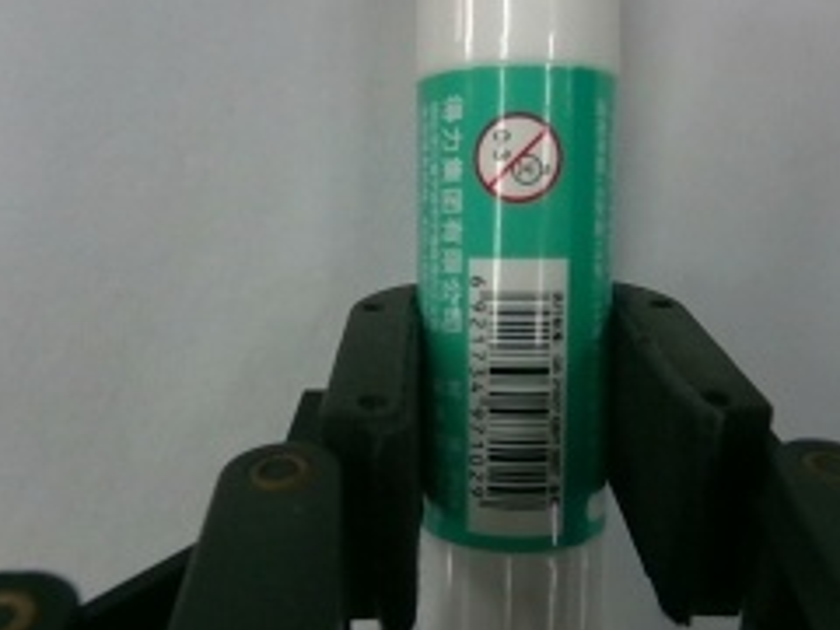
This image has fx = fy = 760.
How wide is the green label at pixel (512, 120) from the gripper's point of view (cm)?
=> 2.0 centimetres or so.
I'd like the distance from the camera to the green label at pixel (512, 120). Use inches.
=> About 3.0 inches.
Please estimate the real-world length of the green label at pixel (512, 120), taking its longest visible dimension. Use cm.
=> Roughly 5.1 centimetres at its longest.
